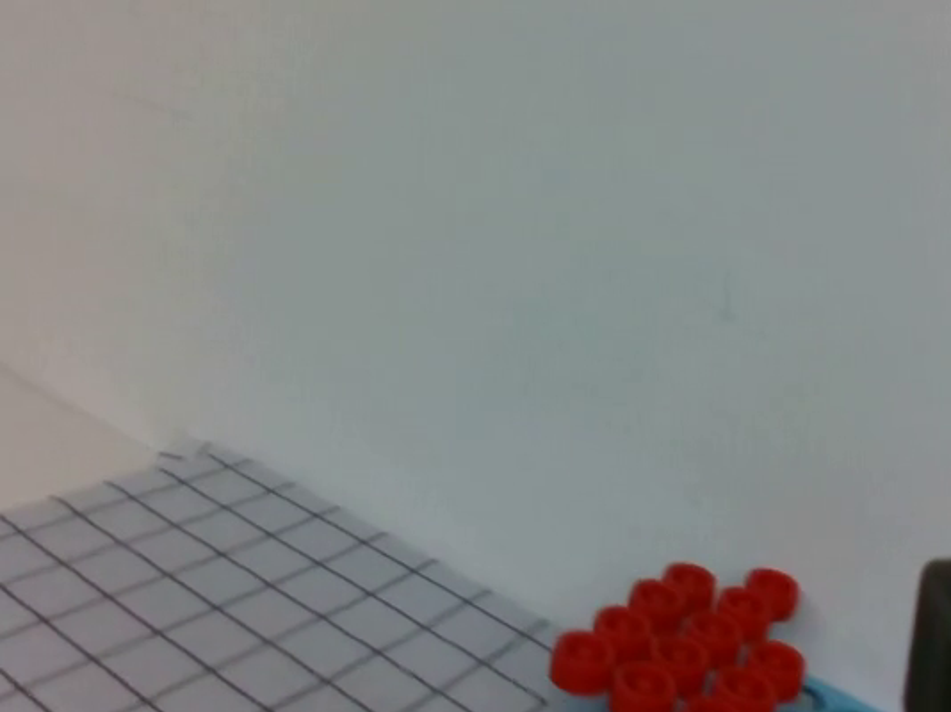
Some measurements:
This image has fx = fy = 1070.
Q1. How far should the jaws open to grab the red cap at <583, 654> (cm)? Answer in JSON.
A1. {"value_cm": 2.8}

